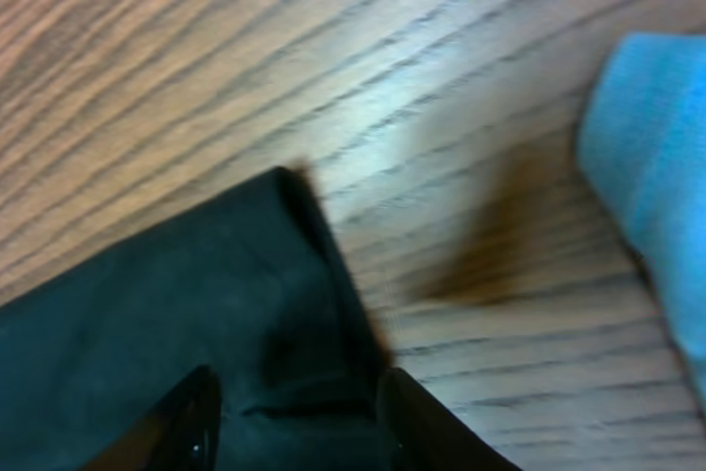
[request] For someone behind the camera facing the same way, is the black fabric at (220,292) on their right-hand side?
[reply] no
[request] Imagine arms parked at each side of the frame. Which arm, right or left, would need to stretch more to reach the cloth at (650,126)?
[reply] left
